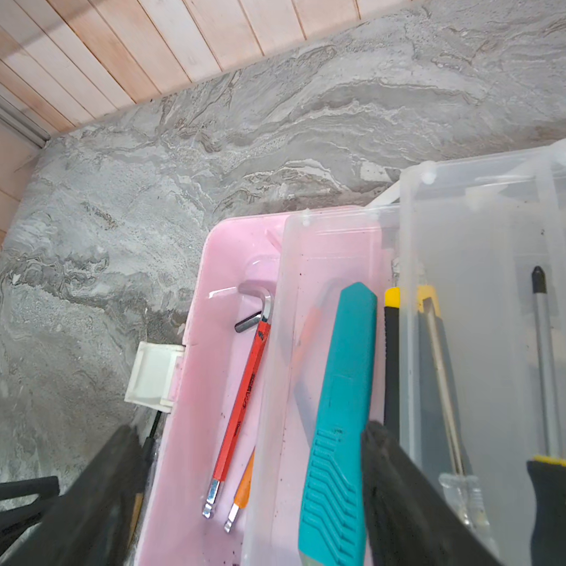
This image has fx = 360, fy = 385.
Query: Suppose the robot picks up the black-and-yellow screwdriver at pixel (x=561, y=482), then the teal utility knife at pixel (x=333, y=535). Which way does its hand move between the picks, right or left?
Result: Left.
Query: To guide a person at the camera from the black-and-yellow screwdriver at pixel (x=561, y=482) to the teal utility knife at pixel (x=333, y=535), do I say go left or right?
Result: Left.
